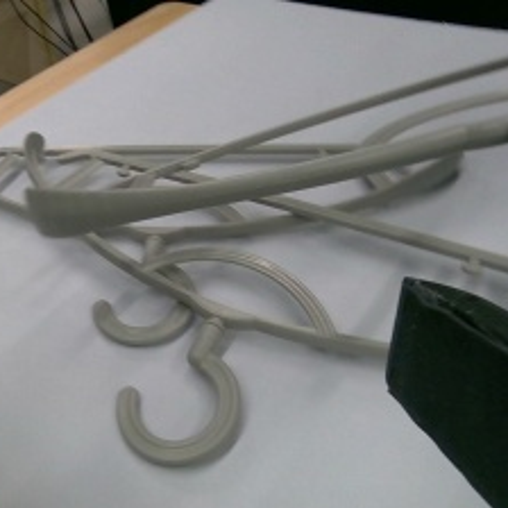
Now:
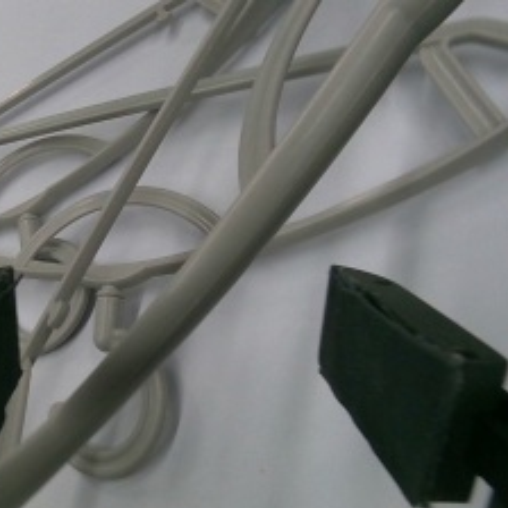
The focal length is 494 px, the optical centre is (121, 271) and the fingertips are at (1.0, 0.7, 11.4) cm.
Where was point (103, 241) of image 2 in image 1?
[223, 285]
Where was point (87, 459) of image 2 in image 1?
[140, 436]
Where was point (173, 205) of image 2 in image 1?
[296, 287]
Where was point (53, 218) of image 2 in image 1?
[178, 250]
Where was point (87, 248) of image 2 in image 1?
[200, 285]
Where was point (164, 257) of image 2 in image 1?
[273, 319]
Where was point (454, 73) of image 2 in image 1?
out of view
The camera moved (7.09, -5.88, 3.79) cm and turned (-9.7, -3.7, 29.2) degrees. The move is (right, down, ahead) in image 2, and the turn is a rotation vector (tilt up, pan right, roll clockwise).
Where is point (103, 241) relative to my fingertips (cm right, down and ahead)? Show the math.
Match in image 1: (223, 285)
Lens distortion: small
With the camera's turn undone = (223, 285) rotated by (9.7, 3.7, -29.2) degrees = (230, 142)
Shift in x = 230 - 103 = 127 px
Pixels from centre = 230 - 121 = 109 px
Depth = (focal length * move right - pixels from centre * move ahead) / shift = (494 * 7.09 - 109 * 3.79) / 127 = (3502.46 - 413.11) / 127 = 3089.35 / 127 = 24.3 cm
Right of the camera = (x - centre x) * depth / focal length = (103 - 121) * 24.3 / 494 = -0.9 cm
Down from the camera = (y - centre y) * depth / focal length = (241 - 271) * 24.3 / 494 = -1.5 cm
From the fingertips = (right, down, depth) - fingertips = (-0.9, -1.5, 24.3) - (1.0, 0.7, 11.4) = (-1.9, -2.2, 12.9) cm
Would the fingertips close on that exact spot? no
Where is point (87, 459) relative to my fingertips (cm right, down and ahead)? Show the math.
Match in image 1: (140, 436)
Lens distortion: small
With the camera's turn undone = (140, 436) rotated by (9.7, 3.7, -29.2) degrees = (225, 315)
Shift in y = 315 - 459 = -144 px
Pixels from centre = 315 - 271 = 44 px
Depth = (focal length * move down - pixels from centre * move ahead) / shift = (494 * (-5.88) - 44 * 3.79) / (-144) = (-2904.72 - 166.76) / (-144) = -3071.48 / (-144) = 21.3 cm
Right of the camera = (x - centre x) * depth / focal length = (87 - 121) * 21.3 / 494 = -1.5 cm
Down from the camera = (y - centre y) * depth / focal length = (459 - 271) * 21.3 / 494 = 8.1 cm
From the fingertips = (right, down, depth) - fingertips = (-1.5, 8.1, 21.3) - (1.0, 0.7, 11.4) = (-2.5, 7.4, 9.9) cm
Would the fingertips close on that exact spot? no
